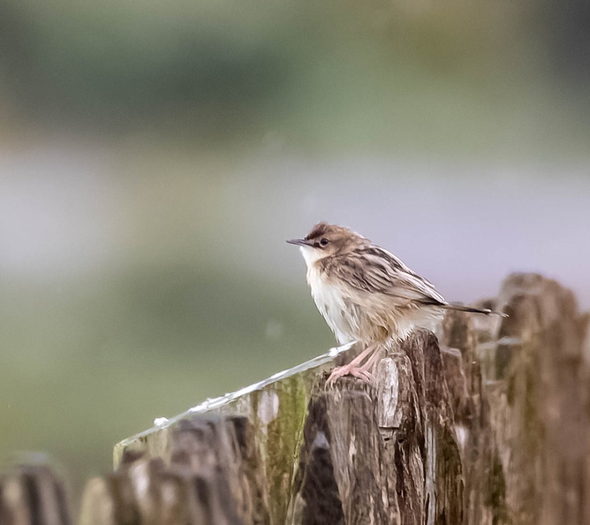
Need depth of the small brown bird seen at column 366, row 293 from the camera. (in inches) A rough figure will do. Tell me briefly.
18 inches.
